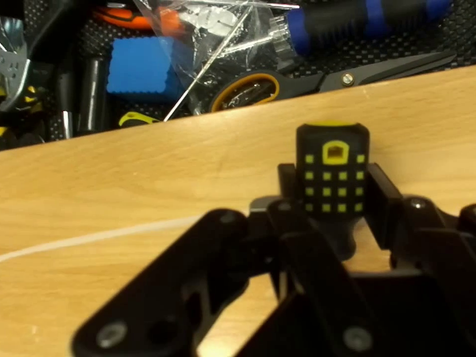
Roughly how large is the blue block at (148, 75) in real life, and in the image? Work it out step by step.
Physical size: about 5.2 cm
Edge pixels: (145, 102), (154, 36)
Apparent size = sqrt((154 - 145)^2 + (102 - 36)^2) = 67 px
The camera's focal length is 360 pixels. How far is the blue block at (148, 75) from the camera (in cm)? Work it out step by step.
Depth = focal length * physical size / apparent size = 360 * 5.2 / 67 = 27.9 cm
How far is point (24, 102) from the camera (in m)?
0.32
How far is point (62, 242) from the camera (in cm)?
20.5
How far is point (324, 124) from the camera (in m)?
0.16
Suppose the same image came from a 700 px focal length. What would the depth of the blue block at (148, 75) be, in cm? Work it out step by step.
Depth = focal length * physical size / apparent size = 700 * 5.2 / 67 = 54.3 cm
